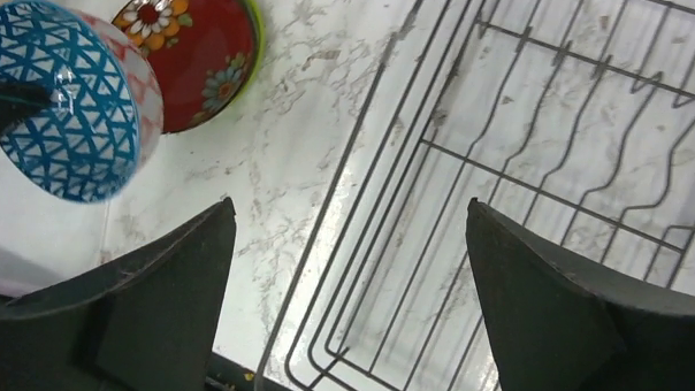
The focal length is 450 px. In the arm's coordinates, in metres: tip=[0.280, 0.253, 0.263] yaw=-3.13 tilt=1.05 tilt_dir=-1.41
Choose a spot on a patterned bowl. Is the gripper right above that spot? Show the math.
Patterned bowl: at (85, 144)
Where the gripper would land: (424, 221)
Offset right in the image ≈ -0.191 m
Offset up in the image ≈ 0.047 m
Image right, in the arm's axes = (cos(yaw), sin(yaw)) = (cos(-3.13), sin(-3.13)) = (-1.000, -0.012)
Image up, in the arm's axes = (-sin(yaw), cos(yaw)) = (0.012, -1.000)
Move = offset right × image right + offset up × image up = -0.191 × (-1.000, -0.012) + 0.047 × (0.012, -1.000) = (0.192, -0.045) m
Target = tip + move = (0.280, 0.253) + (0.192, -0.045) = (0.472, 0.208) m
Distance to move = √(0.192² + (-0.045)²) = 0.197 m
Lined up (within 0.02 m)? 0.197 ≥ 0.02, so no
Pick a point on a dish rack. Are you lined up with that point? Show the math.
Dish rack: at (548, 85)
Where the gripper would land: (424, 221)
Offset right in the image ≈ 0.107 m
Offset up in the image ≈ 0.110 m
Image right, in the arm's axes = (cos(yaw), sin(yaw)) = (cos(-3.13), sin(-3.13)) = (-1.000, -0.012)
Image up, in the arm's axes = (-sin(yaw), cos(yaw)) = (0.012, -1.000)
Move = offset right × image right + offset up × image up = 0.107 × (-1.000, -0.012) + 0.110 × (0.012, -1.000) = (-0.106, -0.111) m
Target = tip + move = (0.280, 0.253) + (-0.106, -0.111) = (0.174, 0.142) m
Distance to move = √((-0.106)² + (-0.111)²) = 0.153 m
Lined up (within 0.02 m)? 0.153 ≥ 0.02, so no
